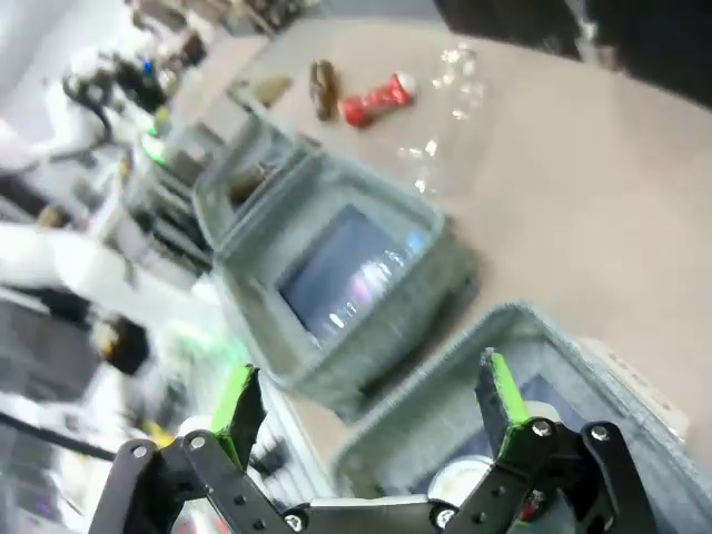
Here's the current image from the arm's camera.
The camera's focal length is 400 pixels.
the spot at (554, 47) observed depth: 93.8 cm.
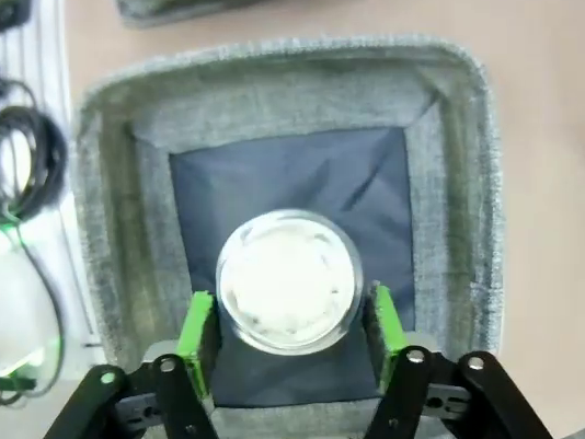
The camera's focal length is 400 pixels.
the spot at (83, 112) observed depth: 18.9 cm.
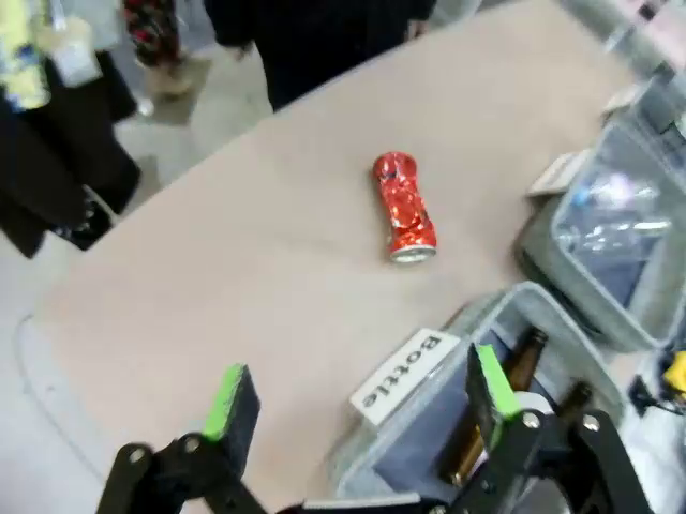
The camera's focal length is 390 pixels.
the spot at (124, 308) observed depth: 37.7 cm.
